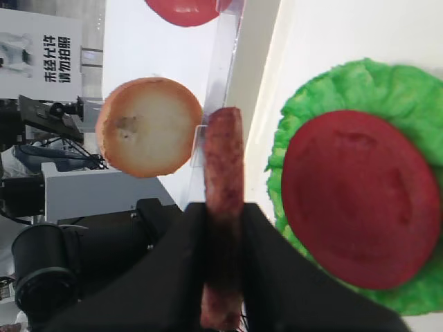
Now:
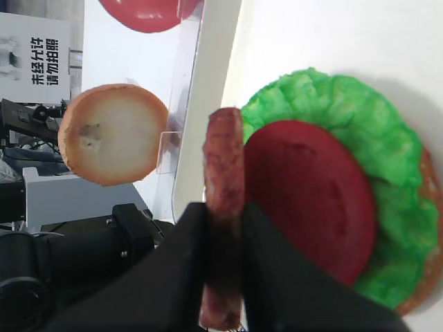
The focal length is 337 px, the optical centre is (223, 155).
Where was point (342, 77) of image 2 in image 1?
[403, 67]
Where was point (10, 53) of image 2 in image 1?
[23, 50]
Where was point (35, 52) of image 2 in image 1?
[48, 49]
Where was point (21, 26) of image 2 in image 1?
[34, 24]
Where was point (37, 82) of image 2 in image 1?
[49, 80]
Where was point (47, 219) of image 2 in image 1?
[66, 213]
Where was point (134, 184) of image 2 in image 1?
[160, 178]
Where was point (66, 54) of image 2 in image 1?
[78, 52]
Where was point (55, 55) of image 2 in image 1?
[67, 53]
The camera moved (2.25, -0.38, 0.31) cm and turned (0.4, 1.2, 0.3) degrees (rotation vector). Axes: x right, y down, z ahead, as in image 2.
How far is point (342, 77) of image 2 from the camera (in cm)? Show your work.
In image 1: (403, 67)
Lens distortion: small
Corrected for the turn = (403, 67) rotated by (-0.4, -1.2, -0.3) degrees = (393, 70)
Shift in x = 393 - 342 = 51 px
Pixels from centre = 393 - 223 = 170 px
Depth = (focal length * move right - pixels from centre * move ahead) / shift = (337 * 2.25 - 170 * 0.31) / 51 = (758.25 - 52.7) / 51 = 705.55 / 51 = 13.8 cm
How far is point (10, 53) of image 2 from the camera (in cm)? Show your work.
In image 1: (23, 50)
Lens distortion: small
Corrected for the turn = (23, 50) rotated by (-0.4, -1.2, -0.3) degrees = (13, 52)
Shift in x = 13 - 10 = 3 px, too small to triangulate
Depth by eye: about 238.0 cm
